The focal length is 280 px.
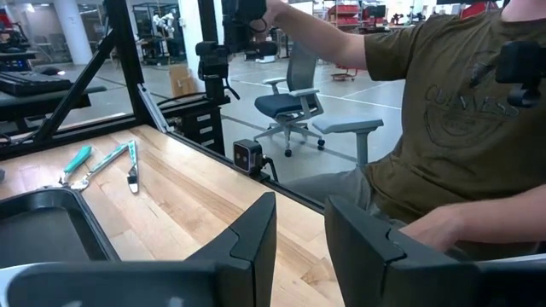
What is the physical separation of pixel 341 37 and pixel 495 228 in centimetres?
41.4

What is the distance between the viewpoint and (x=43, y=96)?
0.838m

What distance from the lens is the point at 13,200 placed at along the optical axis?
1.244 feet

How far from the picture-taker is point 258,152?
43.8 centimetres

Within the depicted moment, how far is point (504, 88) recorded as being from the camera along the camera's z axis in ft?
1.284

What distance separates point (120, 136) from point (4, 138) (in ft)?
0.714

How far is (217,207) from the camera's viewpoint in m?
0.377

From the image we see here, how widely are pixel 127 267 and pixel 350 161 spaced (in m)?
1.990

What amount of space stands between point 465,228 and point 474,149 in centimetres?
15.5

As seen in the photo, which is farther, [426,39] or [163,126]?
[163,126]

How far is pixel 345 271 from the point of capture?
8.3 cm

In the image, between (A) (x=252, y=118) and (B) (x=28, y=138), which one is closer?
(B) (x=28, y=138)

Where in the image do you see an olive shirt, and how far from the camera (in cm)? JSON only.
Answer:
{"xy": [461, 101], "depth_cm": 43.6}

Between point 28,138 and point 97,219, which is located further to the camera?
point 28,138

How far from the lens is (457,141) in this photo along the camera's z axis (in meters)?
0.442

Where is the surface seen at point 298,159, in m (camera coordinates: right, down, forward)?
(0.163, 0.029, 1.993)

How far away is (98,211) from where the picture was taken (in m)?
0.382

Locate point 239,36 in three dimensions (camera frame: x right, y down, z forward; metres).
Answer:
(-0.061, -0.202, 0.464)
